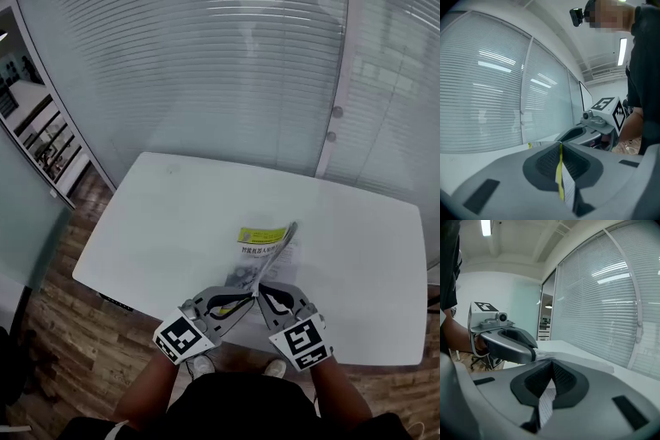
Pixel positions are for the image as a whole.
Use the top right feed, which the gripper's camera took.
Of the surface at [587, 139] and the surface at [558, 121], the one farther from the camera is the surface at [558, 121].
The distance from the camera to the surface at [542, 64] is 32.1 inches.
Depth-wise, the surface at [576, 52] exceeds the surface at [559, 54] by 26.2 inches.
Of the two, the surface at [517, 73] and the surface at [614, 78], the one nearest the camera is the surface at [517, 73].
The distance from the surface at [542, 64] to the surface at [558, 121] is 33.5 inches.
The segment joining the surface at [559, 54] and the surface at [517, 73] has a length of 52.7 inches.
